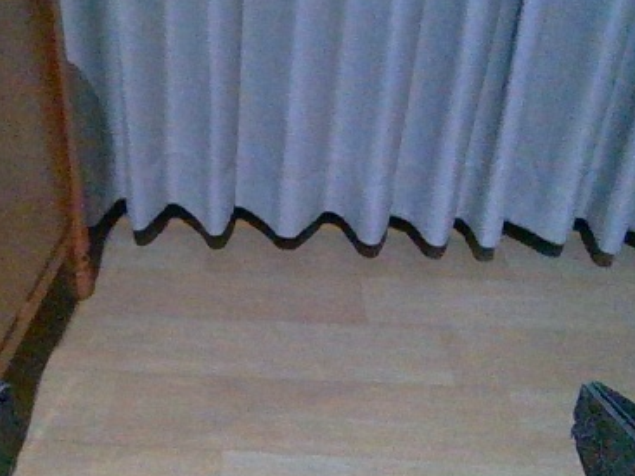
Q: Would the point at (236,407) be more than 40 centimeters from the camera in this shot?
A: Yep
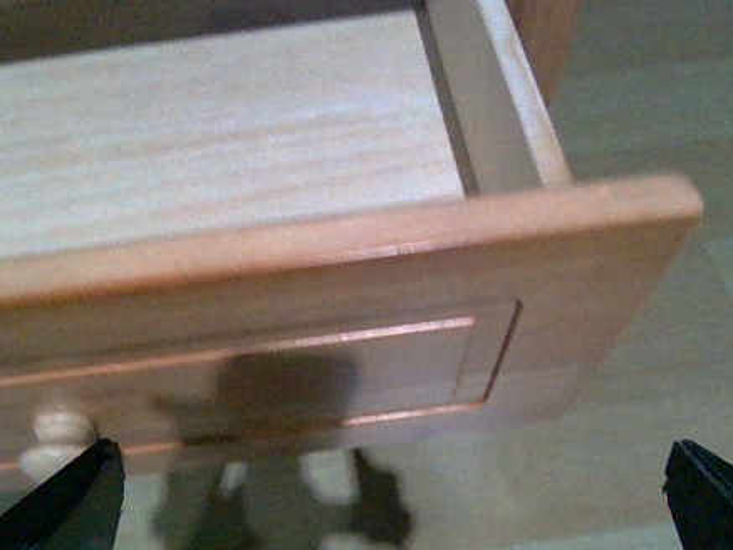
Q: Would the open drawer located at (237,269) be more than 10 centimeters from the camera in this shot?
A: Yep
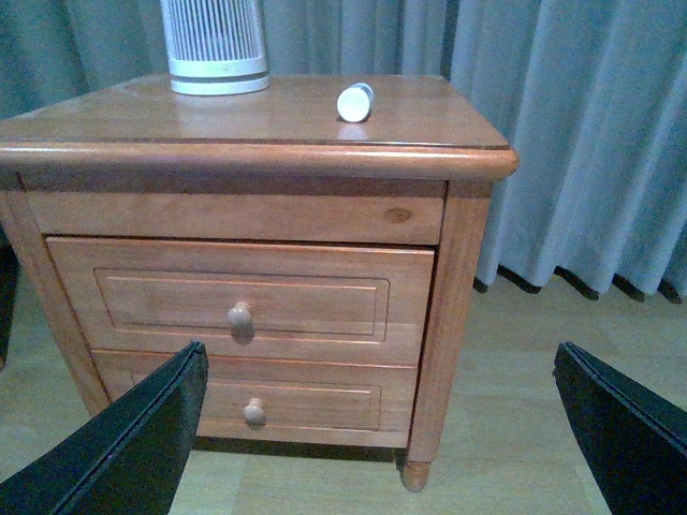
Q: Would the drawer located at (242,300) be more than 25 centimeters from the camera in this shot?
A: Yep
